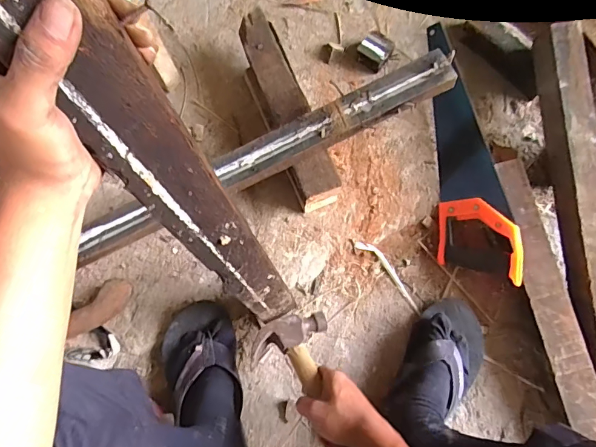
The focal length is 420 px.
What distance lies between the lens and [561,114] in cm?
62.6

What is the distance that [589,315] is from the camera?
0.608 meters

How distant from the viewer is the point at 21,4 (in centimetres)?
18.7

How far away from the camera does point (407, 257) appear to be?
697mm

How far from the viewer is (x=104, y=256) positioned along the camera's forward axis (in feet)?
2.153

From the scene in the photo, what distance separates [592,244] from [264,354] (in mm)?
512

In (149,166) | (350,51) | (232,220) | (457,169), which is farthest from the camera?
(457,169)

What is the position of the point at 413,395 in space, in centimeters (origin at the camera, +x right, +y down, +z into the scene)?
(15.6, 23.2, 56.4)

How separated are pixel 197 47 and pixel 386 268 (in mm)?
519

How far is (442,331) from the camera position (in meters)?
0.615

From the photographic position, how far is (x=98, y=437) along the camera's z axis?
377 millimetres

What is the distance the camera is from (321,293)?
26.79 inches

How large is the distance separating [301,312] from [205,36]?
0.528 m

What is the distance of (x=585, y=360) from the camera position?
0.596 meters

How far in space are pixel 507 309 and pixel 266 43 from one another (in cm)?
56.7

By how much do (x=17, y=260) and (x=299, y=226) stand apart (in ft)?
1.531

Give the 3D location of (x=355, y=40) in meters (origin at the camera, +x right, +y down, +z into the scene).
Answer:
(0.103, -0.329, 0.753)

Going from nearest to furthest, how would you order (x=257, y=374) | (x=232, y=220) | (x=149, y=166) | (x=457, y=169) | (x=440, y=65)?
(x=149, y=166), (x=232, y=220), (x=440, y=65), (x=257, y=374), (x=457, y=169)

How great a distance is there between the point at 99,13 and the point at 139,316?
52.8cm

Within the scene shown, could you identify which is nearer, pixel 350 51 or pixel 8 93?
pixel 8 93

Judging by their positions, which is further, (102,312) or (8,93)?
(102,312)

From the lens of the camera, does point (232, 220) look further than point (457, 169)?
No

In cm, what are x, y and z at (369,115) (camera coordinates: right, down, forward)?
(9.9, -14.9, 57.9)
